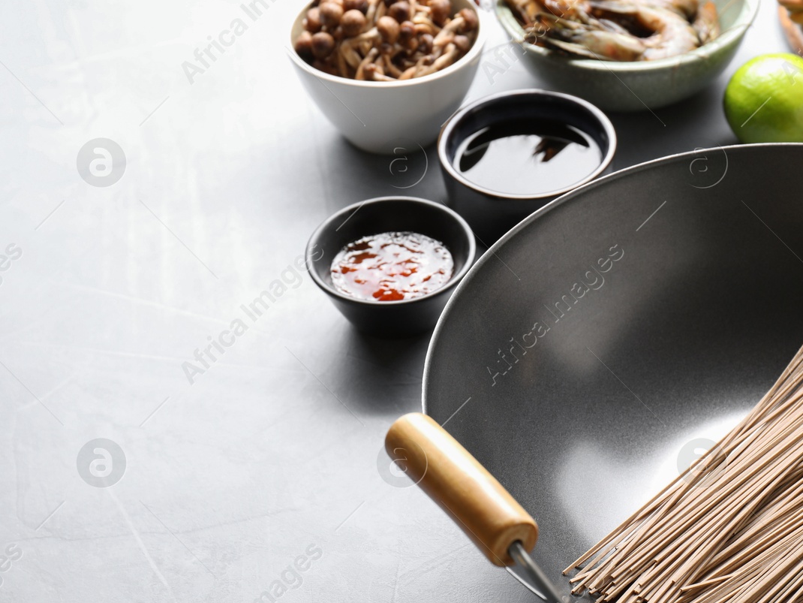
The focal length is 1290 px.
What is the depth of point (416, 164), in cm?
78.8
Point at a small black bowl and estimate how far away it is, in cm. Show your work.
Pixel: (508, 110)
Opposite edges: (448, 199), (587, 103)
Span in the image = sqrt((587 - 448)**2 + (199 - 103)**2) = 169 px
Physical span ~ 9.5 cm
Distance from the camera = focal length * physical span / span in the image = 1290 * 9.5 / 169 = 72.5 cm
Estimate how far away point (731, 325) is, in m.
0.668
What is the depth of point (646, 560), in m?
0.570
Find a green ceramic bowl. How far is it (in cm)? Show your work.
Pixel: (660, 71)
Opposite edges: (545, 81), (759, 2)
Span in the image = sqrt((759 - 545)**2 + (81 - 2)**2) = 228 px
Physical span ~ 13.6 cm
Distance from the camera = focal length * physical span / span in the image = 1290 * 13.6 / 228 = 76.9 cm
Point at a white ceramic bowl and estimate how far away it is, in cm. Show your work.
Pixel: (392, 101)
Opposite edges: (320, 107), (471, 83)
Span in the image = sqrt((471 - 320)**2 + (107 - 83)**2) = 153 px
Physical span ~ 8.8 cm
Distance from the camera = focal length * physical span / span in the image = 1290 * 8.8 / 153 = 74.2 cm
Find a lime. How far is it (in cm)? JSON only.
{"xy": [777, 101], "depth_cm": 73.8}
